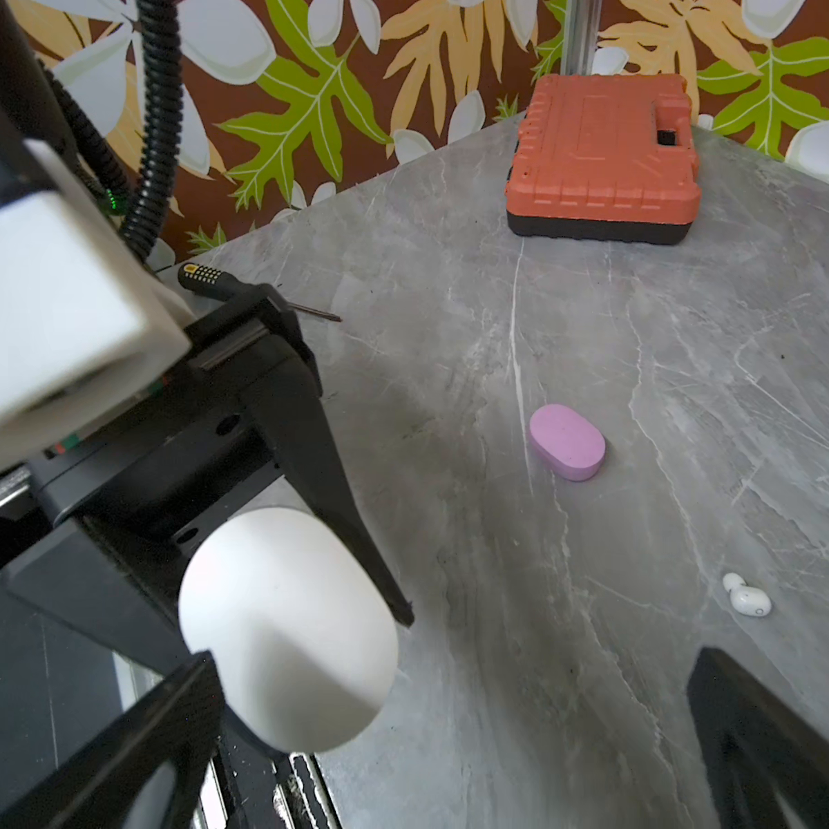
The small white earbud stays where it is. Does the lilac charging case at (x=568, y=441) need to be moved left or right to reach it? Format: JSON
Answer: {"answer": "right"}
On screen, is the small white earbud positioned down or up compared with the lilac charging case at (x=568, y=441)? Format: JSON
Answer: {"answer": "down"}
